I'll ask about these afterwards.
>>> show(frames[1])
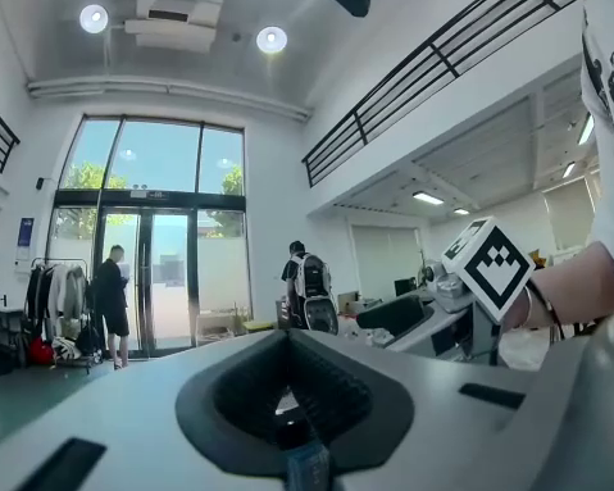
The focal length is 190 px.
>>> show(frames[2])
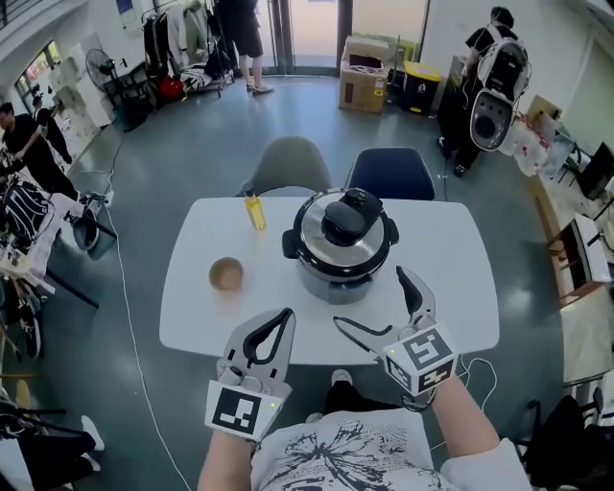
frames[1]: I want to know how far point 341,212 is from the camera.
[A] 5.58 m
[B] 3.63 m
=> A
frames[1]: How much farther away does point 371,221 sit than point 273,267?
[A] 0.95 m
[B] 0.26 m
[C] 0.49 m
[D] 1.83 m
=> D
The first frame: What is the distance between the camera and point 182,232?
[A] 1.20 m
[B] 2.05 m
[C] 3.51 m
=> C
